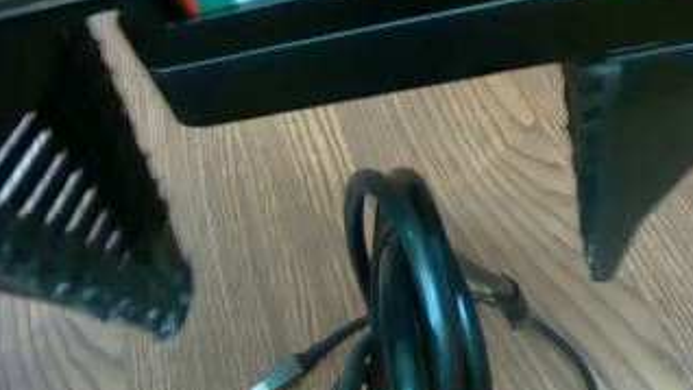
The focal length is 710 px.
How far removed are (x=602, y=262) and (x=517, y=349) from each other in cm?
27.0

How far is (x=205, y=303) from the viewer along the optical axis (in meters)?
0.433

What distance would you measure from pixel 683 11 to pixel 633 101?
0.045 ft

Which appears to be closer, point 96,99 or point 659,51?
point 659,51

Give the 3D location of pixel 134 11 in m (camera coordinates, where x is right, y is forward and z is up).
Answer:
(-0.023, 0.082, 0.020)

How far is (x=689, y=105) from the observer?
0.085 metres

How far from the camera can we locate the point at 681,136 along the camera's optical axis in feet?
0.296

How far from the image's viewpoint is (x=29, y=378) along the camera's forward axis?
428mm

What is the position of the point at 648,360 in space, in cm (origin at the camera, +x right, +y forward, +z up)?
(16.1, 35.9, -8.8)

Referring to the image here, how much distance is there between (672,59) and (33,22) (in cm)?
7.8

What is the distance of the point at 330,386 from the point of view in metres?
0.388

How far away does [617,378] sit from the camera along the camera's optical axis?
0.358m

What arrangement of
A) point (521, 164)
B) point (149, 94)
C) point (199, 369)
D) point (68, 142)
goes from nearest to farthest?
point (68, 142) < point (199, 369) < point (521, 164) < point (149, 94)

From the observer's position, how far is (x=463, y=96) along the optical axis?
0.486 metres

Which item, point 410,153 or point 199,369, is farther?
point 410,153

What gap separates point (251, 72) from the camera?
0.085 m

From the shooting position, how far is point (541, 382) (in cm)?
36.5

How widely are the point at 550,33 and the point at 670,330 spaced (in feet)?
1.113

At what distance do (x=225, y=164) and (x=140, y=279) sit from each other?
335 millimetres

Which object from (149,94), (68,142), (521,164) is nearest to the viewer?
(68,142)

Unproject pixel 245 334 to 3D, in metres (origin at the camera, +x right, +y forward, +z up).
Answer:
(-0.056, 0.416, -0.079)

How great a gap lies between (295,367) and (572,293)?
0.524 ft

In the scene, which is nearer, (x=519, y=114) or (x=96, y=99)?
(x=96, y=99)
